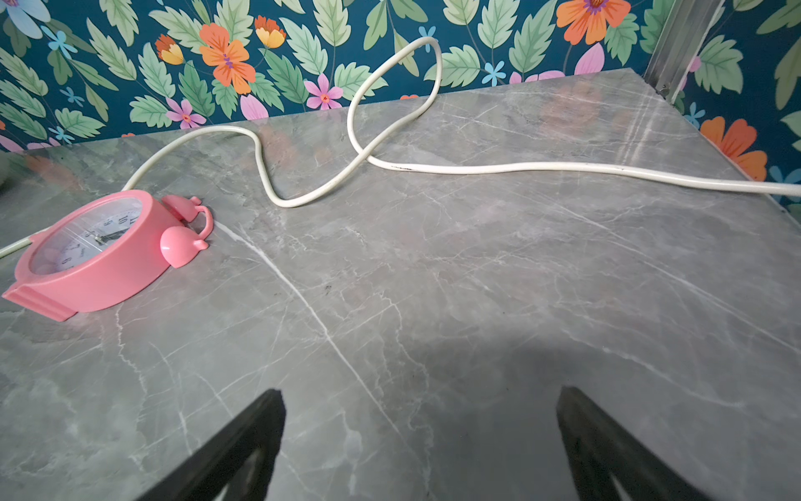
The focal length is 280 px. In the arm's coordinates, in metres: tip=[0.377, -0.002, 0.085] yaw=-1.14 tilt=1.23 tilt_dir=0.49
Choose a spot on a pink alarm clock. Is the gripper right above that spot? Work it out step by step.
Pink alarm clock: pixel (92, 255)
Where the gripper would land: (435, 448)
Gap right in the picture ~ -0.282 m
Gap up in the picture ~ 0.126 m
Picture right, in the arm's axes = (cos(yaw), sin(yaw)) = (cos(-1.14), sin(-1.14)) = (0.418, -0.909)
Picture up, in the arm's axes = (-sin(yaw), cos(yaw)) = (0.909, 0.418)
Move = gap right * picture right + gap up * picture up = -0.282 * (0.418, -0.909) + 0.126 * (0.909, 0.418) = (-0.003, 0.309) m
Target = tip + move = (0.377, -0.002) + (-0.003, 0.309) = (0.374, 0.307) m
Length of the move = sqrt((-0.003)**2 + 0.309**2) = 0.309 m
Lined up (within 0.02 m)? 0.309 >= 0.02, so no
